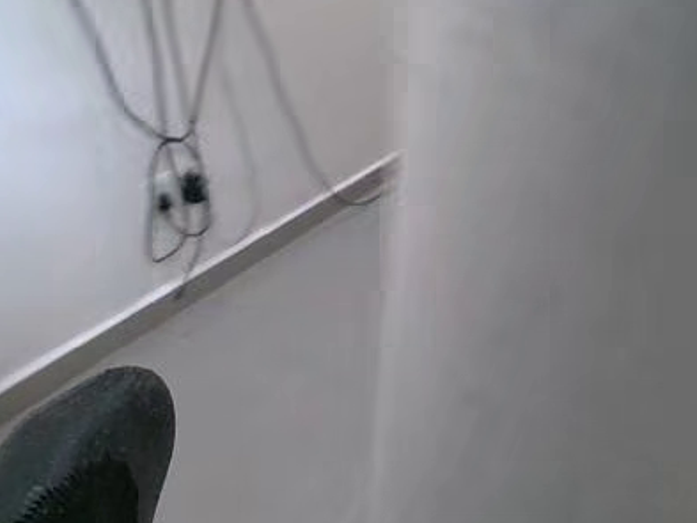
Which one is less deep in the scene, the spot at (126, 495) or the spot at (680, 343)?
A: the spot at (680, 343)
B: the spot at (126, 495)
A
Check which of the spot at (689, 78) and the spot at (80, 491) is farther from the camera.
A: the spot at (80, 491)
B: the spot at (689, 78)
A
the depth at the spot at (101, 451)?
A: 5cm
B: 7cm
B
